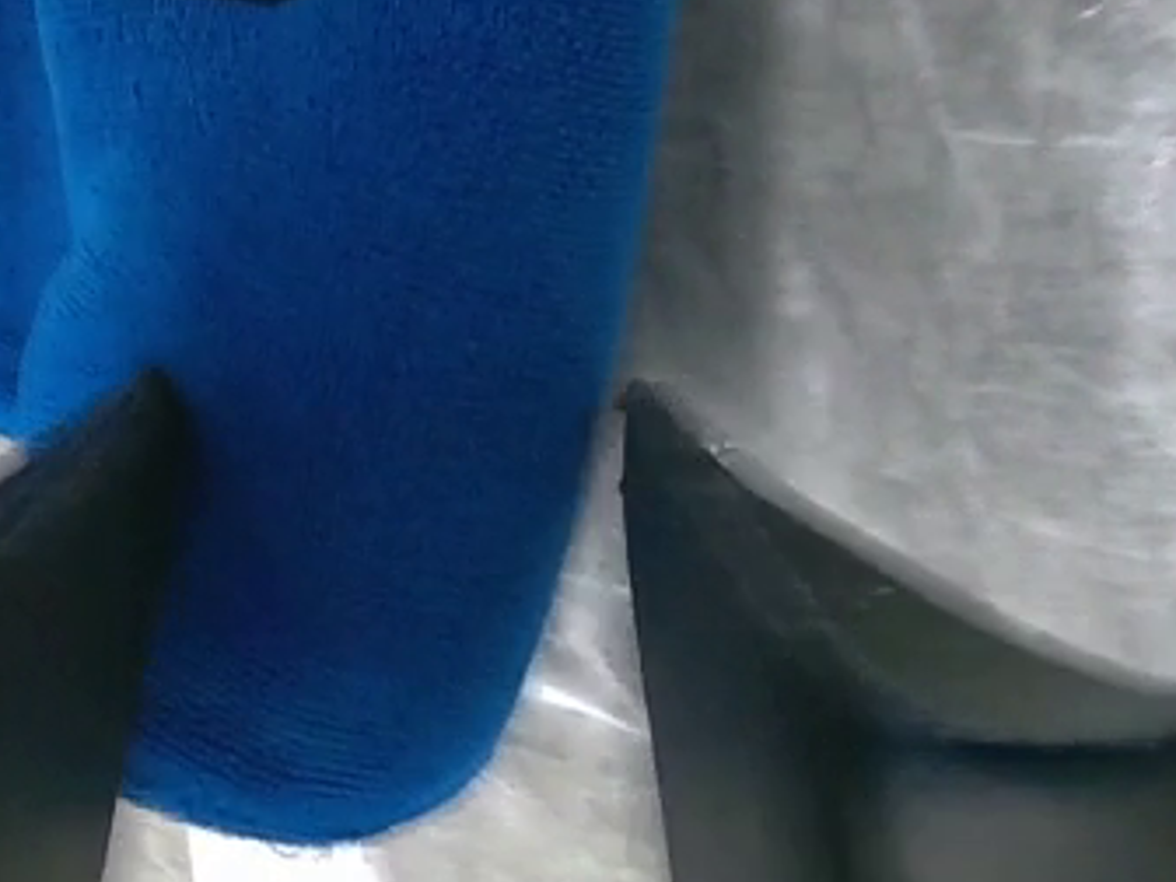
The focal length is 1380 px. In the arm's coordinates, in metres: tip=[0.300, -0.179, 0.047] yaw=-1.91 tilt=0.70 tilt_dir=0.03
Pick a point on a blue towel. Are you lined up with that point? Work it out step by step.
Blue towel: at (344, 204)
Going straight down, the gripper lands at: (399, 409)
Error right in the image ≈ -0.001 m
Error up in the image ≈ 0.025 m
Image right, in the arm's axes = (cos(yaw), sin(yaw)) = (cos(-1.91), sin(-1.91)) = (-0.333, -0.943)
Image up, in the arm's axes = (-sin(yaw), cos(yaw)) = (0.943, -0.333)
Move = error right × image right + error up × image up = -0.001 × (-0.333, -0.943) + 0.025 × (0.943, -0.333) = (0.024, -0.007) m
Target = tip + move = (0.300, -0.179) + (0.024, -0.007) = (0.324, -0.186) m
Distance to move = √(0.024² + (-0.007)²) = 0.025 m
Lined up (within 0.02 m)? 0.025 ≥ 0.02, so no
